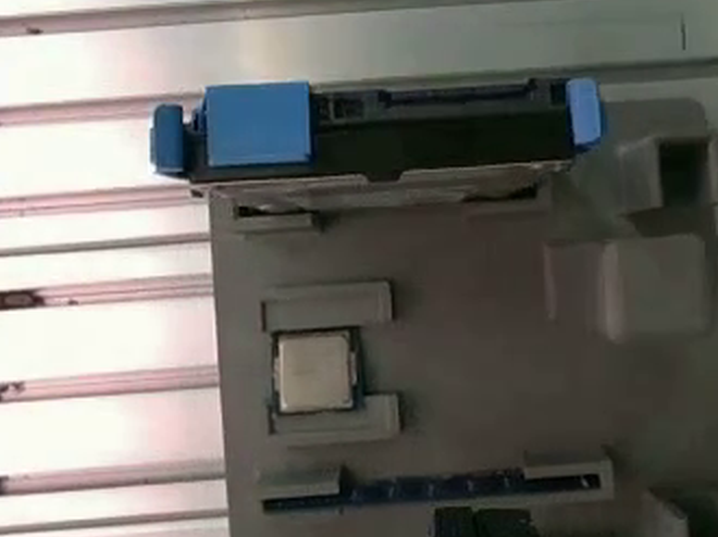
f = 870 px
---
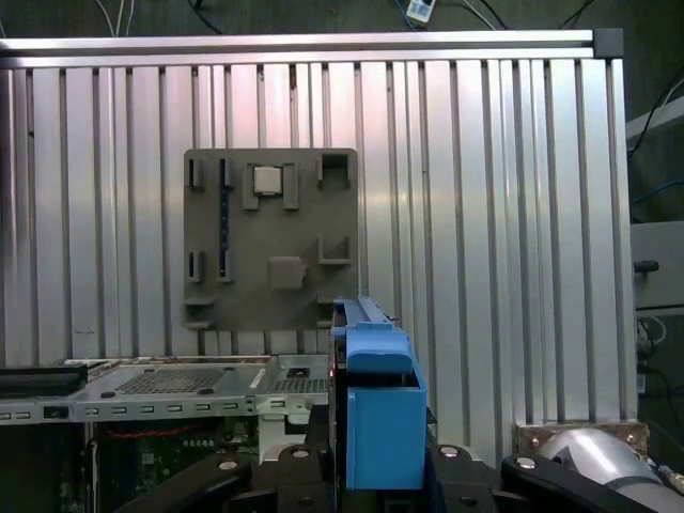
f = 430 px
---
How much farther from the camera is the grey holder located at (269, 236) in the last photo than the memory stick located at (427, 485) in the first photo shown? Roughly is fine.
15 cm
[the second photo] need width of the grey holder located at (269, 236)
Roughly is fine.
21 cm
